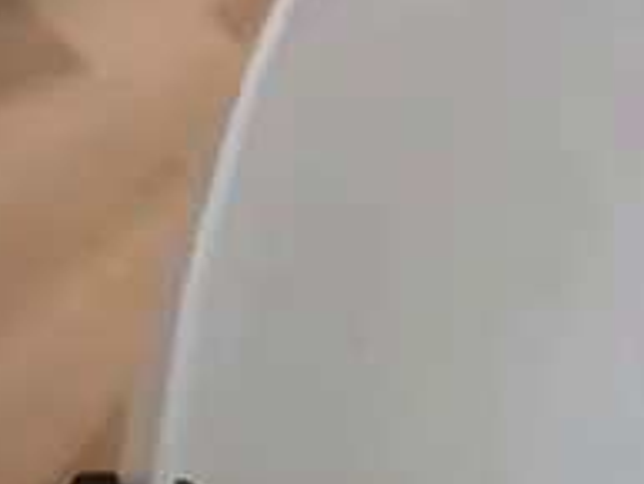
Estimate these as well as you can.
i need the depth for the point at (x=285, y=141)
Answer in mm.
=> The point at (x=285, y=141) sits about 128 mm away.
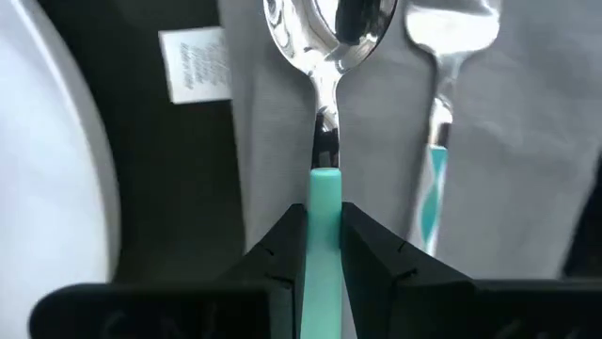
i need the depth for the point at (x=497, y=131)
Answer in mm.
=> The point at (x=497, y=131) sits about 104 mm away.
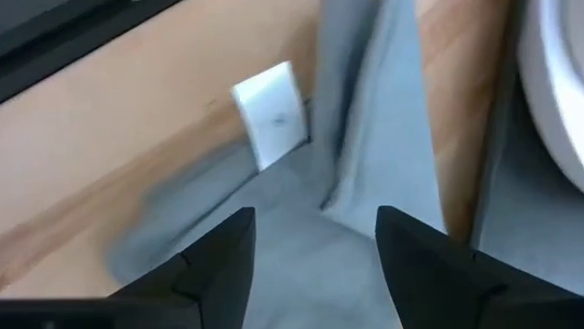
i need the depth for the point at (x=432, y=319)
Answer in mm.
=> The point at (x=432, y=319) sits about 74 mm away.
